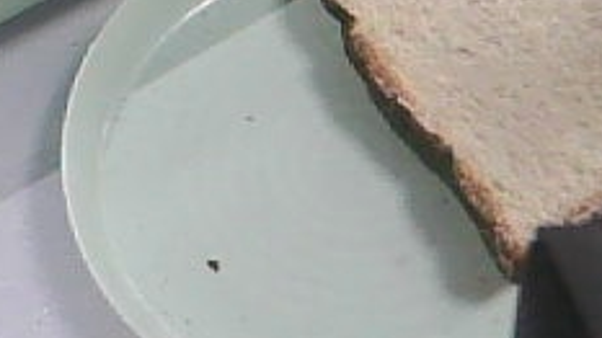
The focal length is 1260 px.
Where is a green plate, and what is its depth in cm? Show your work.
Location: (262, 228)
Endpoints: (103, 291), (404, 147)
Apparent size = sqrt((404 - 103)^2 + (291 - 147)^2) = 334 px
Actual size ≈ 10.9 cm
Depth = focal length * actual size / apparent size = 1260 * 10.9 / 334 = 41.1 cm
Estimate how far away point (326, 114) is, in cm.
42.3
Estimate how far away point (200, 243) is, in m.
0.39
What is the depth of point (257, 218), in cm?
40.0
